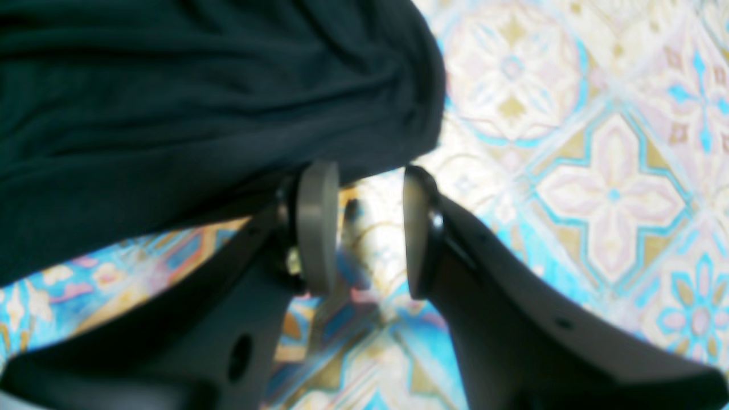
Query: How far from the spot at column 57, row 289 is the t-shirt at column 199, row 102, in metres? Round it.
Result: Looks like 0.11 m.
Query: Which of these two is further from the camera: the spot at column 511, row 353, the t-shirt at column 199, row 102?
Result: It would be the t-shirt at column 199, row 102.
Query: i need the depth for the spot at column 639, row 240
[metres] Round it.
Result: I'd estimate 0.17 m.
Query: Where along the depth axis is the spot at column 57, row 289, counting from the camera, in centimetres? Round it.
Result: Estimated at 14 cm.
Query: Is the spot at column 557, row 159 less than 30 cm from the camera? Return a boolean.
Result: True
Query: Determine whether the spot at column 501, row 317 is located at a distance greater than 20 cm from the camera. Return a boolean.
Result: False
